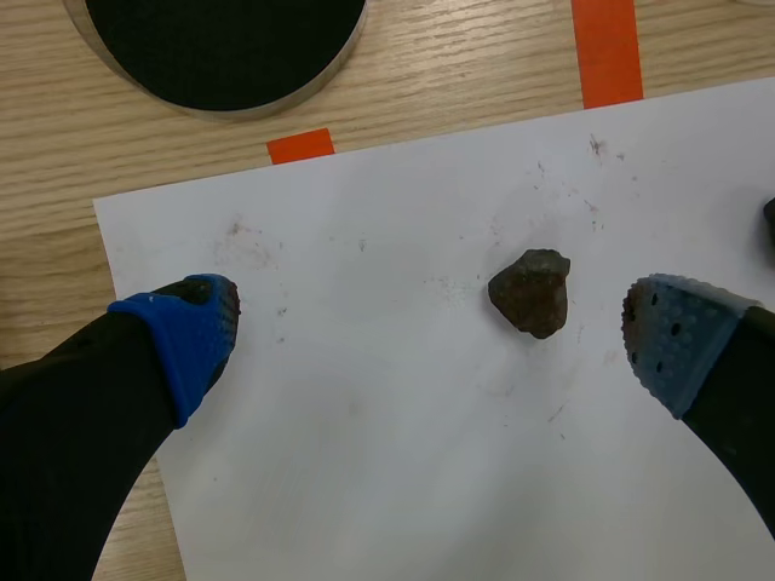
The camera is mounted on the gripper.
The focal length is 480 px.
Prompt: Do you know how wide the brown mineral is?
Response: 24 mm

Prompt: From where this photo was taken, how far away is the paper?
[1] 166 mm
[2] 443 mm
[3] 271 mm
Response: 1

